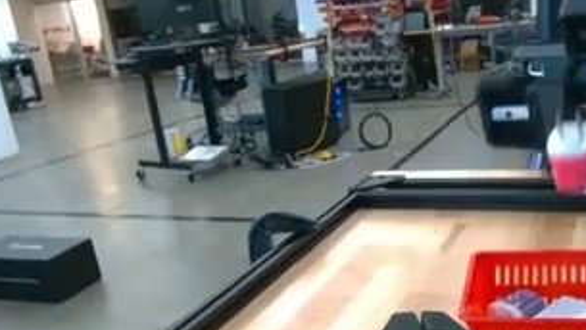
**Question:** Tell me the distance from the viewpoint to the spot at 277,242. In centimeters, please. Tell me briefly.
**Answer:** The depth is 68 centimetres.

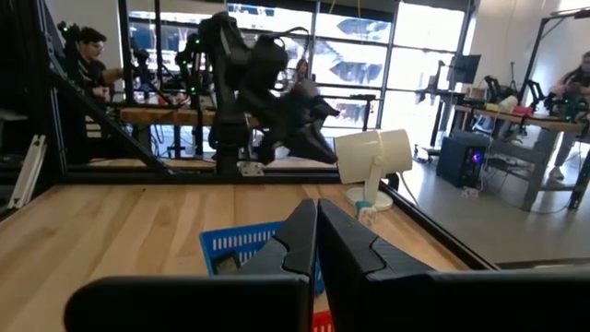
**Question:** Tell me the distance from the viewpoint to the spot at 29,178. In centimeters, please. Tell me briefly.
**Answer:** The depth is 56 centimetres.

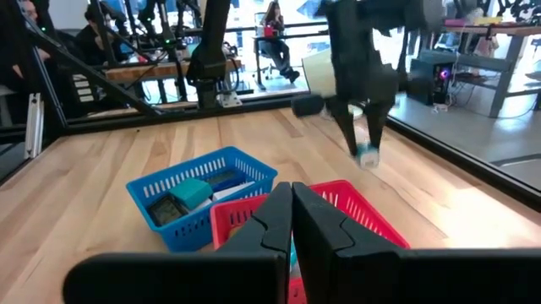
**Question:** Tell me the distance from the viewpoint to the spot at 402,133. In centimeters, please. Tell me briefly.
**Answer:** The depth is 55 centimetres.

